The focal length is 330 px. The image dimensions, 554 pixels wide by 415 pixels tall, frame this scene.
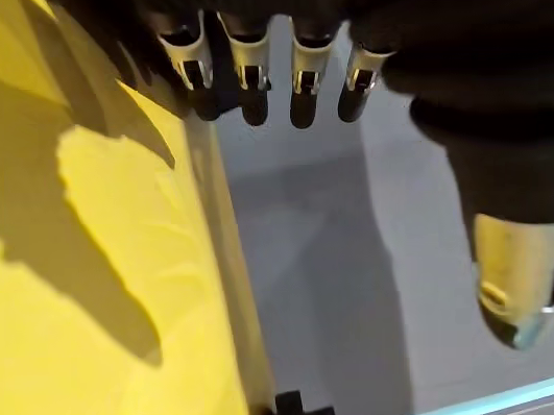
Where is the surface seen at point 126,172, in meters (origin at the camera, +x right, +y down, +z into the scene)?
(-0.060, -0.014, 0.131)

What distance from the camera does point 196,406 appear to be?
0.11 meters

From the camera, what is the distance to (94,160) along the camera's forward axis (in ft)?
0.38

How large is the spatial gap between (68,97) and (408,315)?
656 mm

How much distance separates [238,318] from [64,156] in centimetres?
9.6

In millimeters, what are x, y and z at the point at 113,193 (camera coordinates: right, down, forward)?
(-59, -5, 119)

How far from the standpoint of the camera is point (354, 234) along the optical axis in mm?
645

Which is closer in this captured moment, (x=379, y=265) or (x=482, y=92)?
(x=482, y=92)

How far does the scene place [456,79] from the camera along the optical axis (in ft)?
0.20

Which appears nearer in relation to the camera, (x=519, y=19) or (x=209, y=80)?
(x=519, y=19)

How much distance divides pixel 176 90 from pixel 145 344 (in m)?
0.16

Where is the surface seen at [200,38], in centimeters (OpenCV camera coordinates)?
(-2.5, -5.6, 11.1)

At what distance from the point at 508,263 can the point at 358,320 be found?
0.58 meters

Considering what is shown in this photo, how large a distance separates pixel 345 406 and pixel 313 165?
1.539 feet

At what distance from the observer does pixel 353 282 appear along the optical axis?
24.88 inches

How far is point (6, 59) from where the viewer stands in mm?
89

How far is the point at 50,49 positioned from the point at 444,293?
27.36 inches

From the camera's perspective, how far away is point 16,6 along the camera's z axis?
98 mm

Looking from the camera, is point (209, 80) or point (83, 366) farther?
point (209, 80)

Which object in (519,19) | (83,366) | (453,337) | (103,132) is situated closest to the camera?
(519,19)

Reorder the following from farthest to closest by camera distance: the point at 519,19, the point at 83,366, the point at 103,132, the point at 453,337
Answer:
1. the point at 453,337
2. the point at 103,132
3. the point at 83,366
4. the point at 519,19

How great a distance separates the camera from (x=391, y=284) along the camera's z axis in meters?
0.63

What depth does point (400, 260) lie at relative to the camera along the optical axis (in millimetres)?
639
